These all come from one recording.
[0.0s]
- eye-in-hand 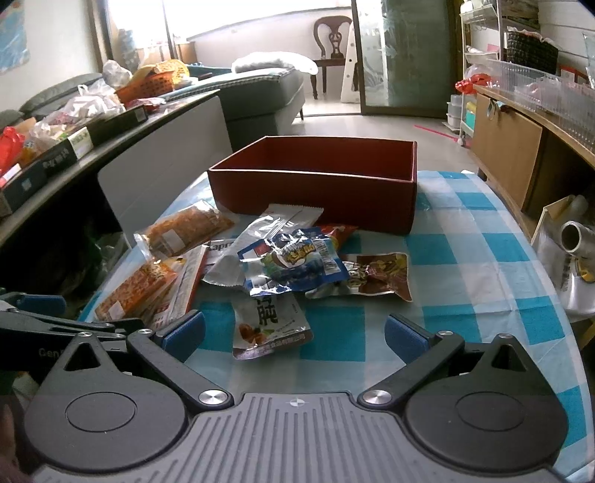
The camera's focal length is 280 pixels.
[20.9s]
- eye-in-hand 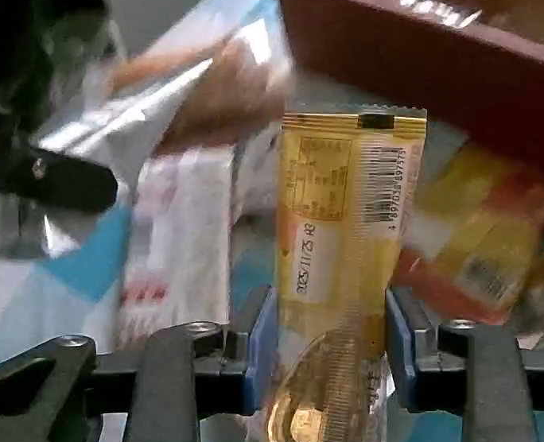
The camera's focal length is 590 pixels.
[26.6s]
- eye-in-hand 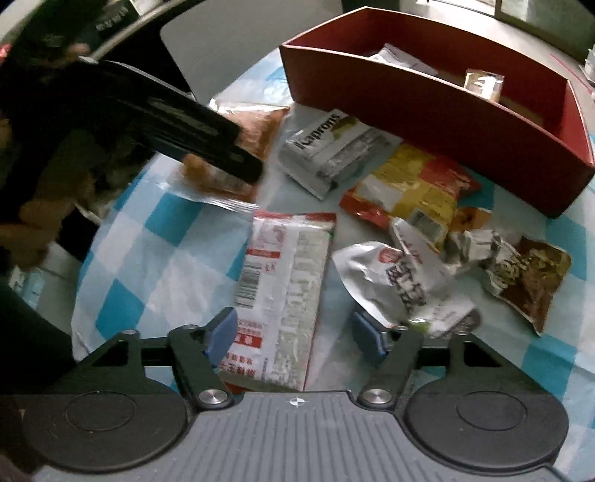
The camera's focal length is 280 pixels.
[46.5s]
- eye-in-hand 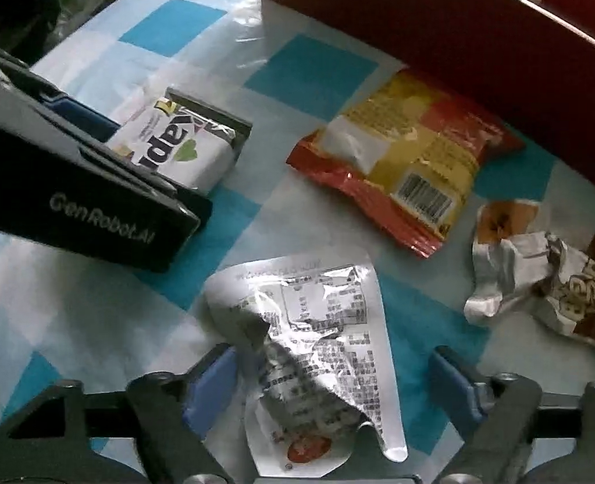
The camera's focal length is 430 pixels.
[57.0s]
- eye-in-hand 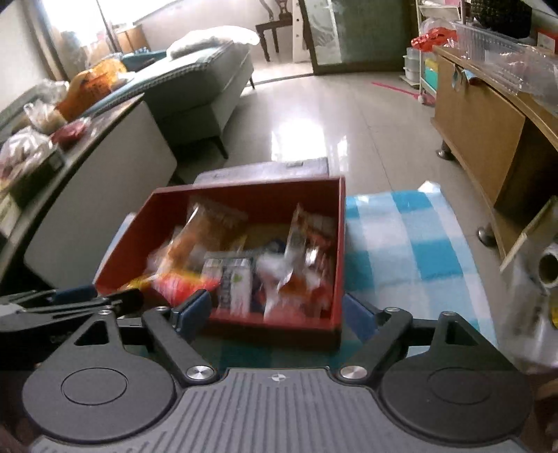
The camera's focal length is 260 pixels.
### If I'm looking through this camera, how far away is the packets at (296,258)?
about 25.9 cm

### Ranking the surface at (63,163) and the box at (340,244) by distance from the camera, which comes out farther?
the surface at (63,163)

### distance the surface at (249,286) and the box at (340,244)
about 10.6 cm

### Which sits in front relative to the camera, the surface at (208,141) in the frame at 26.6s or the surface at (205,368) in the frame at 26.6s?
the surface at (205,368) in the frame at 26.6s

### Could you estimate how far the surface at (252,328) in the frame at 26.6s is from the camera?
about 14.3 cm

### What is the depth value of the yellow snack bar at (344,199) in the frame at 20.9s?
about 14.2 cm

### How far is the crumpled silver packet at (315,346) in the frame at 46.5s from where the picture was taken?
about 13.4 cm

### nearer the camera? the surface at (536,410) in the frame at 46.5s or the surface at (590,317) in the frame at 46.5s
the surface at (536,410) in the frame at 46.5s

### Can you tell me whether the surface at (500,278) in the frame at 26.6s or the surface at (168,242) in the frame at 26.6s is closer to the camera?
the surface at (500,278) in the frame at 26.6s

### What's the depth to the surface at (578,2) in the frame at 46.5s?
about 25.0 cm

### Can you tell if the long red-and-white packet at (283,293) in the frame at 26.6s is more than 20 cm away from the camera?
no

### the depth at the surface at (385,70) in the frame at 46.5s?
about 22.7 cm

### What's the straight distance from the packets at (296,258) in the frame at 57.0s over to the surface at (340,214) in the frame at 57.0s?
about 6.1 cm

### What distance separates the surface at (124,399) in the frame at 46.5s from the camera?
about 8.6 cm

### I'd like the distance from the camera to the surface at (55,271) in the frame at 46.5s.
about 18.2 cm

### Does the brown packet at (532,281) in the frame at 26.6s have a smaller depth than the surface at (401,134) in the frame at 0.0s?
yes

